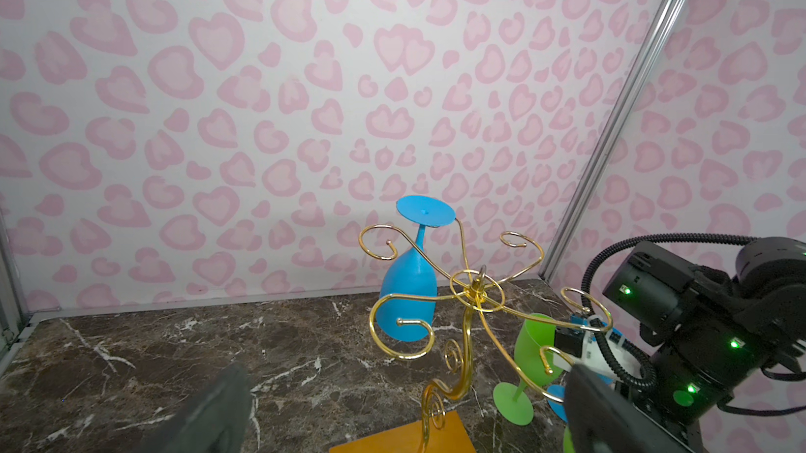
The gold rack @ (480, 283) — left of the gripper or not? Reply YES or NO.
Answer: NO
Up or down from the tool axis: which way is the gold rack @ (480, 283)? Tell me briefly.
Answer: Move the gripper down.
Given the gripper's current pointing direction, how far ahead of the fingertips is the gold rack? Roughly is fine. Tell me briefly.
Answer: It's 200 mm.
